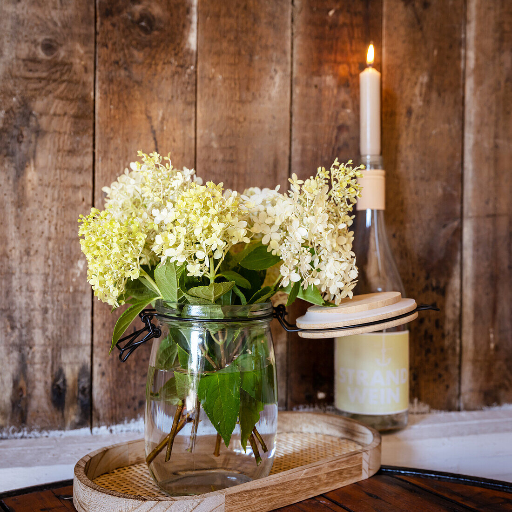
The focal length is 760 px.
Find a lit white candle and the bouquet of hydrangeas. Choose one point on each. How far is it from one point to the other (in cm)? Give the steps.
Lit white candle: at (370, 107), depth ≈ 91.7 cm
Bouquet of hydrangeas: at (220, 243), depth ≈ 65.4 cm
Offset in the image plane ≈ 23.8 cm
Depth offset = 91.7 - 65.4 = 26.3 cm
Total distance = √(offset in the image plane² + depth offset²) = √(23.8² + 26.3²) = 35.5 cm
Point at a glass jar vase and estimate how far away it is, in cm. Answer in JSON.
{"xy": [210, 398], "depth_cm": 67.7}
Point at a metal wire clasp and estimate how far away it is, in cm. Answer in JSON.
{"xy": [136, 334], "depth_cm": 76.0}
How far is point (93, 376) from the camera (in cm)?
89.4
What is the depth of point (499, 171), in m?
1.01
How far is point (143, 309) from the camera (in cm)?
74.4
